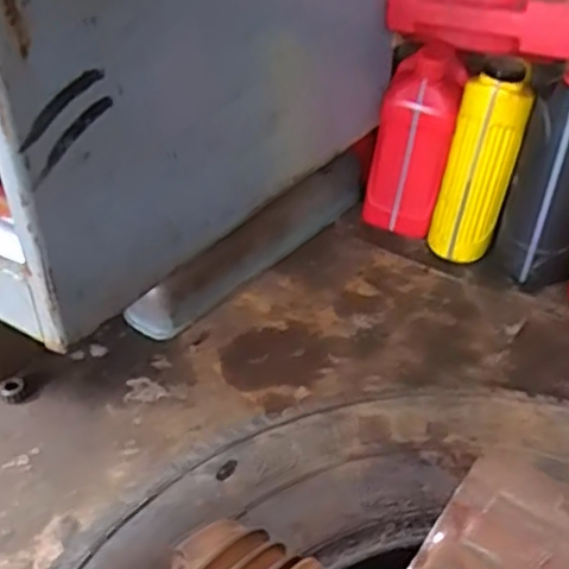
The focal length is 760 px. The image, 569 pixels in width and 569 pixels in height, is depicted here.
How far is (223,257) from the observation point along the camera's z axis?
1053 millimetres

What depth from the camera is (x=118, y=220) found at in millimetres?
716

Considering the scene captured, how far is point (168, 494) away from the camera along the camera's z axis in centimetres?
59.4

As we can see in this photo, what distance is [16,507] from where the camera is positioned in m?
0.785

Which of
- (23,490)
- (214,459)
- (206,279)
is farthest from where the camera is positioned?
(206,279)

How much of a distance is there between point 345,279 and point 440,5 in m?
0.380

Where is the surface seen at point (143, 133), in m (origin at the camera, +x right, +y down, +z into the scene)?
(-0.128, -0.136, 0.701)

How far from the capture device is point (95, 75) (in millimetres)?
642

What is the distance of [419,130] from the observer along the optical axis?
3.551ft

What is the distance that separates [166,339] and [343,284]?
265 millimetres

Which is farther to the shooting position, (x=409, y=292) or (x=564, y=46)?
(x=409, y=292)

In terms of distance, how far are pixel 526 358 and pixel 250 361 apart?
1.178 feet

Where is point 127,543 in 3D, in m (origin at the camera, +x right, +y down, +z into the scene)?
(-0.118, 0.195, 0.566)

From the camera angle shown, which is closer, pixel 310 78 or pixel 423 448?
pixel 423 448

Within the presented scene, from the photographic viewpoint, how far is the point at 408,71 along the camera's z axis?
1.089 m

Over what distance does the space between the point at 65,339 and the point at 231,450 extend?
20.3 centimetres

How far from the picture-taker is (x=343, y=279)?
109.5 centimetres

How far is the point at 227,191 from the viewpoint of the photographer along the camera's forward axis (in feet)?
2.744

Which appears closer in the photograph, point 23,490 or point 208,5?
point 208,5

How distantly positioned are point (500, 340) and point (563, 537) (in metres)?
0.578

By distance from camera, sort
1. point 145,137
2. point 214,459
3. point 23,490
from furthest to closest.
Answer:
point 23,490
point 145,137
point 214,459

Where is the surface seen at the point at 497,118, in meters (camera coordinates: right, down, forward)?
(0.280, -0.218, 1.010)

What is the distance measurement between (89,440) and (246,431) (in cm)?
28.9
